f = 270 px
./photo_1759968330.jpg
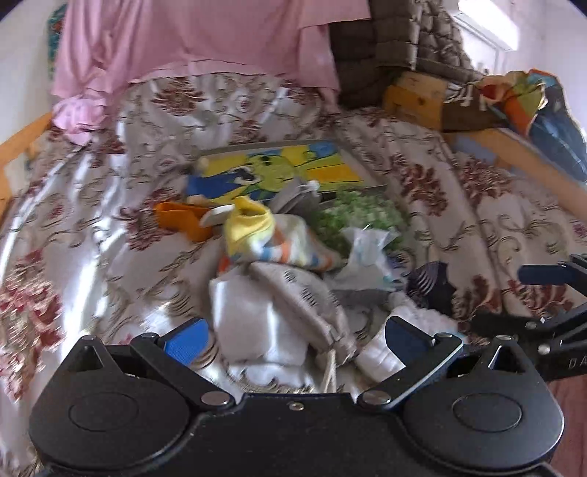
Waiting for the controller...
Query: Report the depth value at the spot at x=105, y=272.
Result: 11.8 in
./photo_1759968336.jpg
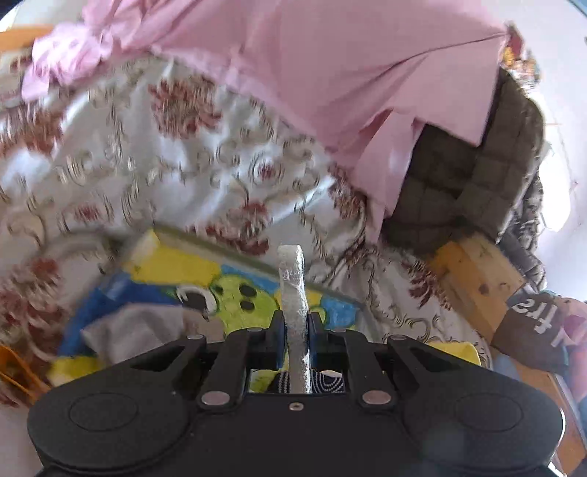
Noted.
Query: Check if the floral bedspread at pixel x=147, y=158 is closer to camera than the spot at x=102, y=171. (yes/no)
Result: no
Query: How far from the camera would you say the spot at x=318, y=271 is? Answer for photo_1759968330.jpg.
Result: 13.2 in
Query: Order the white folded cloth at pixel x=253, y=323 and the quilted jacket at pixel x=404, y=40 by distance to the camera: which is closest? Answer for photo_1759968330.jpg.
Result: the white folded cloth
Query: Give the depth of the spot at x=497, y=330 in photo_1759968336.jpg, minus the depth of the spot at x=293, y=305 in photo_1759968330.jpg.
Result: 6.2 in
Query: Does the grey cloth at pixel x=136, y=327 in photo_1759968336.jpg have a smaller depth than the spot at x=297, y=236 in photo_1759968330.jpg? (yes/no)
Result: yes
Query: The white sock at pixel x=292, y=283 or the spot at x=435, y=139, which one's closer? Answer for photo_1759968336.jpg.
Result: the white sock at pixel x=292, y=283
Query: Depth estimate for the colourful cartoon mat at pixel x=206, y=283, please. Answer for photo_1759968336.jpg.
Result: 13.0 in
